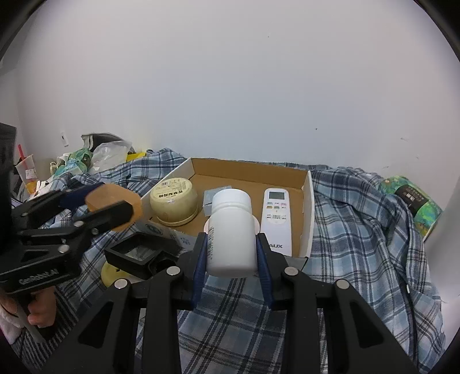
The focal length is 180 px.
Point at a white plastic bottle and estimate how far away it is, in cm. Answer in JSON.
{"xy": [232, 257], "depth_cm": 9.4}
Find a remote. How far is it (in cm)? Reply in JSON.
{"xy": [275, 225], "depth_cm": 22.1}
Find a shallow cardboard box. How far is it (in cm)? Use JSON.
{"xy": [253, 178], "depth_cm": 33.1}
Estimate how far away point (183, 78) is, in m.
0.347
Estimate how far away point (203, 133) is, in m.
0.420
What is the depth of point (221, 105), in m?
0.368
